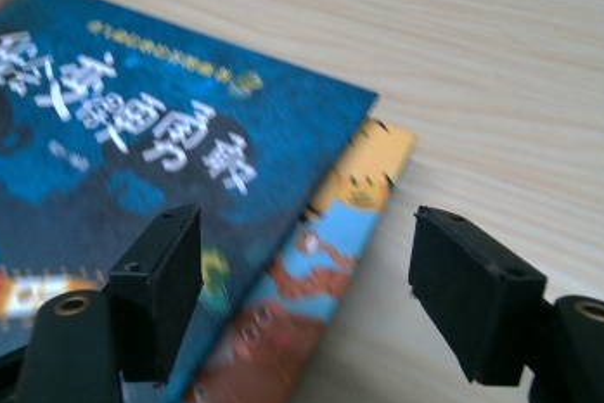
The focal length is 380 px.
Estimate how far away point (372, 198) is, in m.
0.140
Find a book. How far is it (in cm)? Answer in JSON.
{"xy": [248, 376], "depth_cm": 11.2}
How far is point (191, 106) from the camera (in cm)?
15.6
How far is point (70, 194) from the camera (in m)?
0.125
